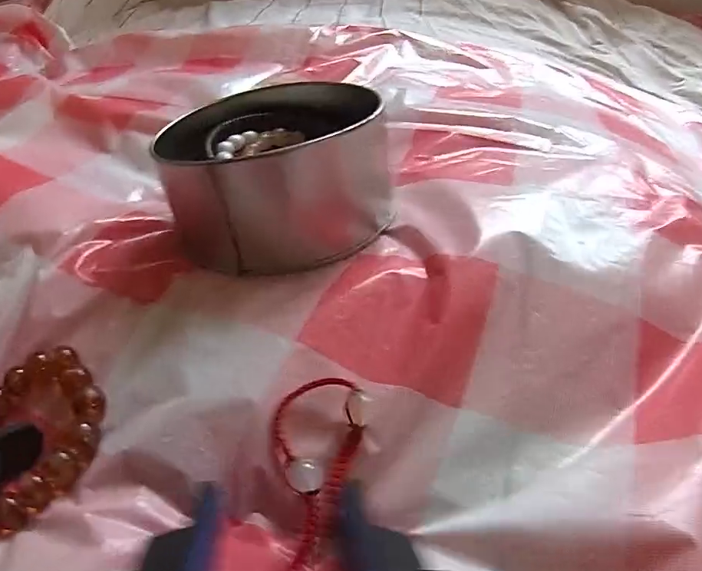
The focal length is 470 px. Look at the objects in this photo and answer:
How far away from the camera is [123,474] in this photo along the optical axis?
11.3cm

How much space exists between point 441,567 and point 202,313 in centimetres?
11.1

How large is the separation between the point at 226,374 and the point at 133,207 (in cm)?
12.0

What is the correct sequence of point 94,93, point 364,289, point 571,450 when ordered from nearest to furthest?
point 571,450
point 364,289
point 94,93

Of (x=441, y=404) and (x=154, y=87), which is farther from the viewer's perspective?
(x=154, y=87)

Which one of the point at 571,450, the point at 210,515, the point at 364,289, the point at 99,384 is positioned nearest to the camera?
the point at 210,515

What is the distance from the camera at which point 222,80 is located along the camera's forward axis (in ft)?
1.020

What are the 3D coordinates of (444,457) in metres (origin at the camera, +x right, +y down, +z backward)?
(0.026, 0.044, -0.119)

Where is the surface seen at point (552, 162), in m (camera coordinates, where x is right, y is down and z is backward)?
(0.104, -0.067, -0.223)

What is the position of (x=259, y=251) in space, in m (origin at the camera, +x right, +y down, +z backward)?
(-0.033, -0.013, -0.171)

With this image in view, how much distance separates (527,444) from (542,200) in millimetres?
116

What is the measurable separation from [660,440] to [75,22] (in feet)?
2.576

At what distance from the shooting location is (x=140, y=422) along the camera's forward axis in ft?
0.411

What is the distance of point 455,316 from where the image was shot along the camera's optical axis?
15.0 cm

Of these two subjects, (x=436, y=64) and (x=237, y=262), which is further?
(x=436, y=64)

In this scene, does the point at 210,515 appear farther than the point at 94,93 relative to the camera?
No

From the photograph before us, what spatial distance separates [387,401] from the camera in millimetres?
131

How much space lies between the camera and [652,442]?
0.112m

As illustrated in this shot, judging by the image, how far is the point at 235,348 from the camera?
144 millimetres

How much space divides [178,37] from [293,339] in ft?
1.236

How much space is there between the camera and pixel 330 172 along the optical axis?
16.1 cm

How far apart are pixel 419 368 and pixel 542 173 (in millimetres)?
133

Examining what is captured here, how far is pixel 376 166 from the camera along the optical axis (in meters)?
0.176
